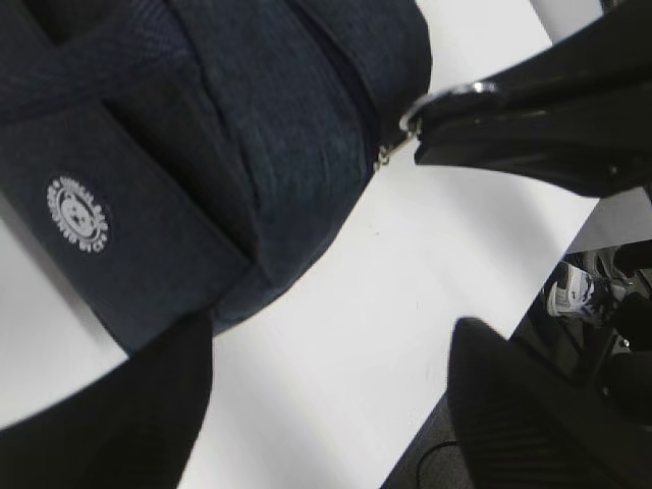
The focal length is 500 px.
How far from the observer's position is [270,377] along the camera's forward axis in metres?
0.337

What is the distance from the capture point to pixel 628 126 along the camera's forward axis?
0.445ft

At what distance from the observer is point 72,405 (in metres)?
0.076

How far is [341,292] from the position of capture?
381 millimetres

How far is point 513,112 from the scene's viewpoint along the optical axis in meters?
0.144

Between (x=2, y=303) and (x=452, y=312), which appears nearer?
(x=2, y=303)

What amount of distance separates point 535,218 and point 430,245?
0.513ft

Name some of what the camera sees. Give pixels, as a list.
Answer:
- small white round logo [77,214]

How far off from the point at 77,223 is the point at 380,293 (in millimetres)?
249

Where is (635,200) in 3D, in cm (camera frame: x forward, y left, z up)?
(70.1, -42.8, 3.9)

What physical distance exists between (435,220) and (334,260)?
0.117 m

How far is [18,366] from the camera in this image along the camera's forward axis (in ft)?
0.876

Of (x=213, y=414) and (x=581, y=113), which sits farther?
(x=213, y=414)

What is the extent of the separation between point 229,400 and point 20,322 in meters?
0.128

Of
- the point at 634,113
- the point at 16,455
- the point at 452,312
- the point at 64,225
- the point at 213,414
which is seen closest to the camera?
the point at 16,455

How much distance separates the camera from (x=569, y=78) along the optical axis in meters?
0.136

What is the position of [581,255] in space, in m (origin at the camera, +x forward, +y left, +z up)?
(1.138, -0.575, -0.061)

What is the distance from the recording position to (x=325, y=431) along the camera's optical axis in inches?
13.74
